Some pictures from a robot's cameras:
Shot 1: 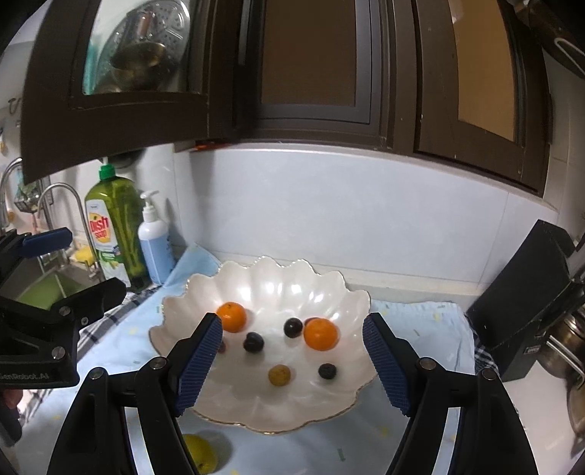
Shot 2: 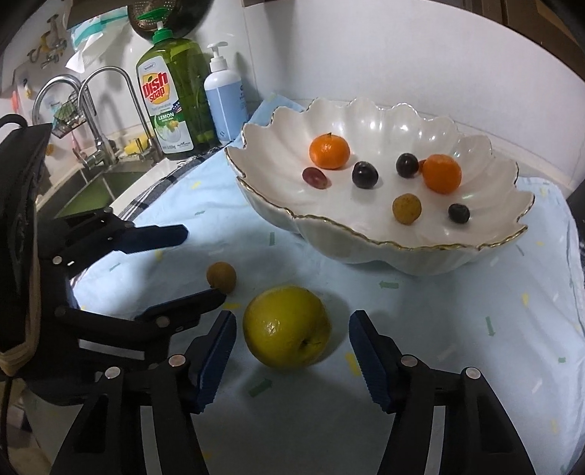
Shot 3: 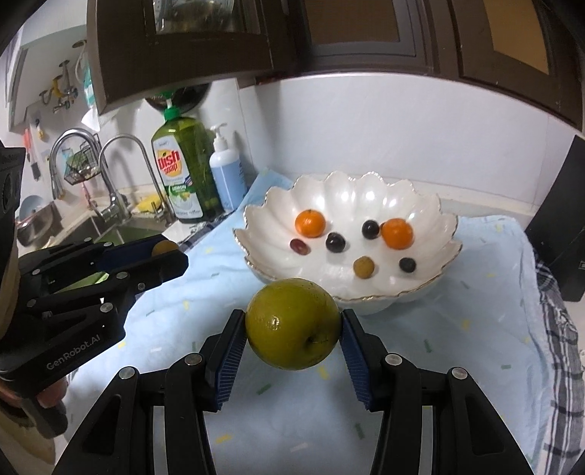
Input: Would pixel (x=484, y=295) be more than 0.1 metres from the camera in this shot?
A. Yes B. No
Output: A.
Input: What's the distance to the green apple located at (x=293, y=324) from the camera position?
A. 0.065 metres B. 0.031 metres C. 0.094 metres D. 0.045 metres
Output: C.
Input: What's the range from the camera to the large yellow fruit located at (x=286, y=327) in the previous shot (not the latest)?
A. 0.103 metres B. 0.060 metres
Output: A.
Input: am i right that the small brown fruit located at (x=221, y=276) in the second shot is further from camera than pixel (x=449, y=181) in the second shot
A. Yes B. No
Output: B.
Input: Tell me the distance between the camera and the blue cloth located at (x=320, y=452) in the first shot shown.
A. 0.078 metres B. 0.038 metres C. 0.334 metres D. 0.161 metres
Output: D.
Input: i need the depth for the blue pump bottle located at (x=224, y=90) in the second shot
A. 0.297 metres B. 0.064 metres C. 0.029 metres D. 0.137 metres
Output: A.
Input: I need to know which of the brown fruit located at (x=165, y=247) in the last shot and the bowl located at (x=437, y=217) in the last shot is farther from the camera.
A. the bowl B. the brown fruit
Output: A.
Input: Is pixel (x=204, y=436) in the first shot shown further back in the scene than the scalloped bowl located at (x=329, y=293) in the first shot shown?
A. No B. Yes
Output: A.
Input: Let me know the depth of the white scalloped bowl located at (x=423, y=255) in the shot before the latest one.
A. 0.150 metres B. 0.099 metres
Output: B.
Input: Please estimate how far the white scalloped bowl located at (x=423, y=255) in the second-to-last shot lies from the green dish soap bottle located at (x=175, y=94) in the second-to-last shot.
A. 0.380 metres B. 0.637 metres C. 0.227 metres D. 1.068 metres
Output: A.
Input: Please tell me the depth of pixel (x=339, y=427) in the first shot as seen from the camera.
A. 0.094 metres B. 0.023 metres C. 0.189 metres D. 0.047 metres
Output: C.
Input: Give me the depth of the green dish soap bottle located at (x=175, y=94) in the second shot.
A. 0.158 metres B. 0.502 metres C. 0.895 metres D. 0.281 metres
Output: D.
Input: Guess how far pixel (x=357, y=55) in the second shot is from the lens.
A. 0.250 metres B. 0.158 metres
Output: A.
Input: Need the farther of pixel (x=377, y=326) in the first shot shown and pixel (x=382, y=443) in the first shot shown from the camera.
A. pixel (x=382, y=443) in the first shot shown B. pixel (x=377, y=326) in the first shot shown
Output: A.
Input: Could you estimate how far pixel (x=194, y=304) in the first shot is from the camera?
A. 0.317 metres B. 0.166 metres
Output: A.
